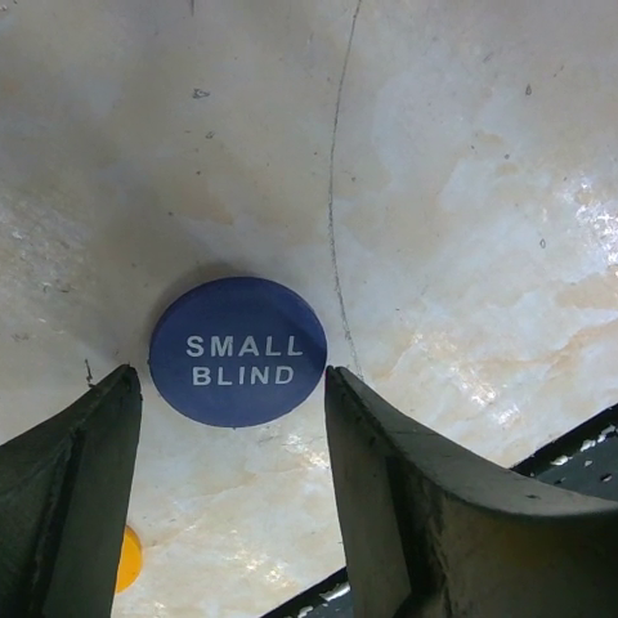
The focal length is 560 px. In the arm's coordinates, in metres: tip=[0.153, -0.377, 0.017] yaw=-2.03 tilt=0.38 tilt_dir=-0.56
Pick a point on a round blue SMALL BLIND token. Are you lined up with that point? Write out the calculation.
Round blue SMALL BLIND token: pixel (236, 363)
Going straight down, the gripper lands at: (231, 381)
Error right in the picture: about 0.001 m
Error up in the picture: about 0.007 m
Picture right, in the arm's axes = (cos(yaw), sin(yaw)) = (cos(-2.03), sin(-2.03)) = (-0.443, -0.896)
Picture up, in the arm's axes = (-sin(yaw), cos(yaw)) = (0.896, -0.443)
Move = error right * picture right + error up * picture up = 0.001 * (-0.443, -0.896) + 0.007 * (0.896, -0.443) = (0.006, -0.004) m
New position = tip + move = (0.153, -0.377) + (0.006, -0.004) = (0.159, -0.381) m
Distance to move = sqrt(0.006^2 + (-0.004)^2) = 0.007 m
Lined up (within 0.02 m)? 0.007 < 0.02, so yes
